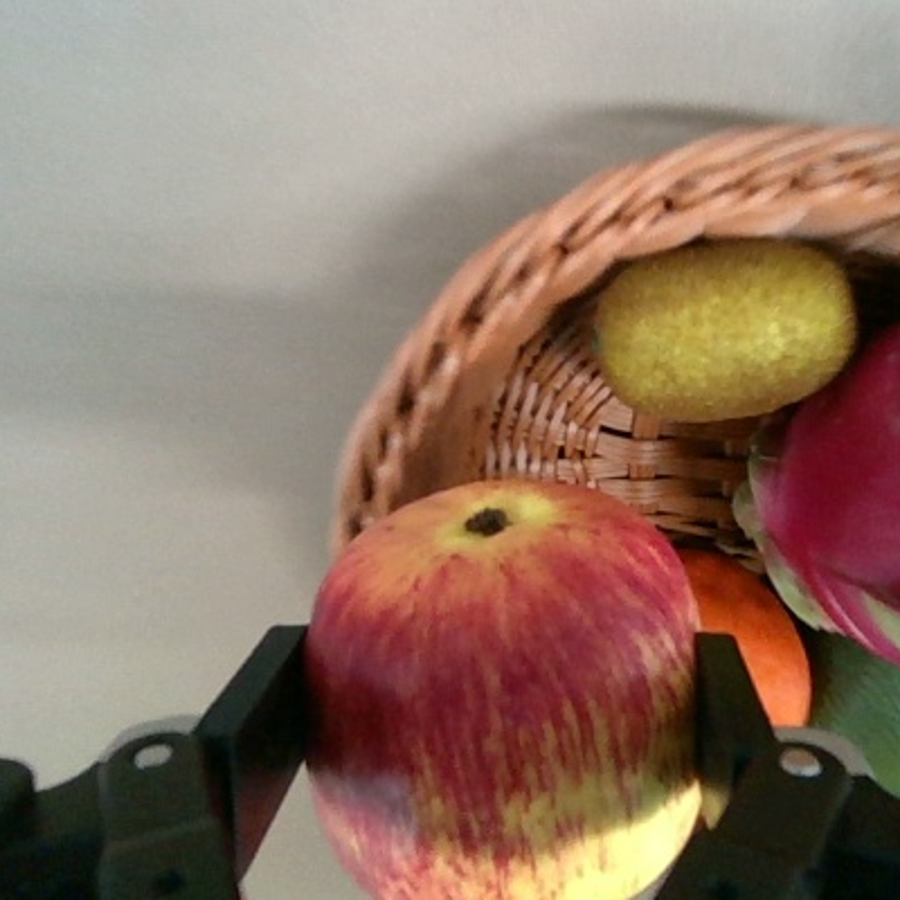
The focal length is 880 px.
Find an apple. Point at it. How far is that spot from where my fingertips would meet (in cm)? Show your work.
Where the fingertips would meet: at (501, 699), depth ≈ 16.4 cm
Apple: at (500, 635), depth ≈ 12.7 cm
Ahead = object depth - fingertip depth = 12.7 - 16.4 = -3.7 cm
Right of the fingertips ≈ 0.2 cm
Down from the fingertips ≈ -2.4 cm
Distance = sqrt(ahead^2 + right^2 + down^2) = sqrt((-3.7)^2 + 0.2^2 + (-2.4)^2) = 4.4 cm
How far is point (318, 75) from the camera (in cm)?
24.5
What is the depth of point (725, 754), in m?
0.12
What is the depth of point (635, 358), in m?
0.21
